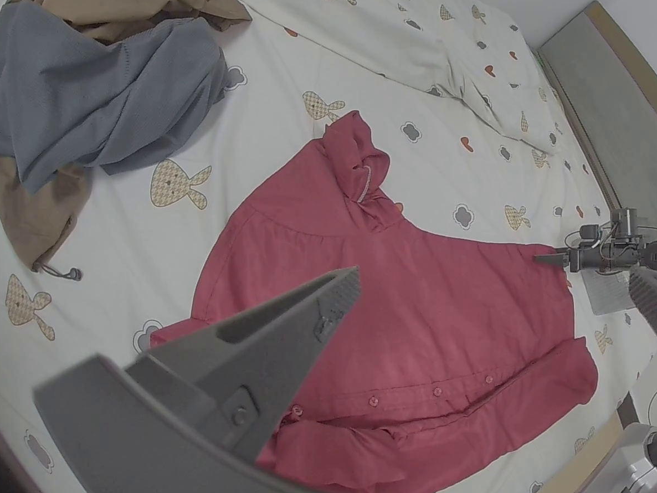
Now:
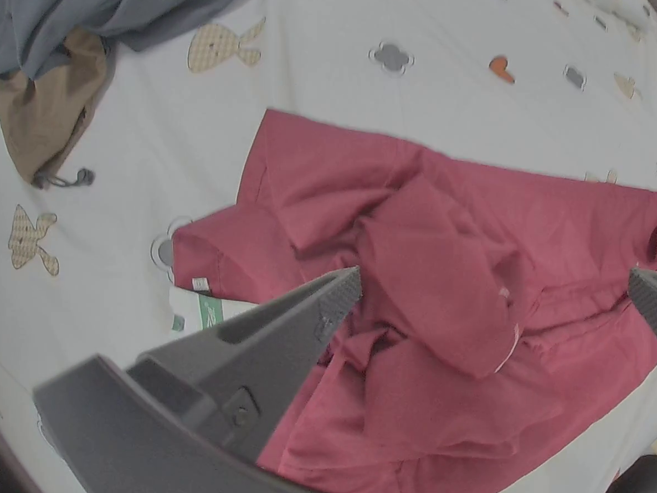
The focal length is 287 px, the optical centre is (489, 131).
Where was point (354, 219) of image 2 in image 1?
hidden
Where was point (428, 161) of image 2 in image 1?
hidden
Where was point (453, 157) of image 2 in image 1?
hidden
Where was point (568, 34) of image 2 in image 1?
[467, 172]
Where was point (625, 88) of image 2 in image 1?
[513, 220]
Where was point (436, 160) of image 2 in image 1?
hidden
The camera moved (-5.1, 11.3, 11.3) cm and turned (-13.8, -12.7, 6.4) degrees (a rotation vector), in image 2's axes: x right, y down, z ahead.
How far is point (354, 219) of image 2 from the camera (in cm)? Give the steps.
Match in image 1: hidden, so can't triangulate
Estimated depth: about 17.6 cm
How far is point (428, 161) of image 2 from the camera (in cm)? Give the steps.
Match in image 1: hidden, so can't triangulate
Estimated depth: about 21.4 cm
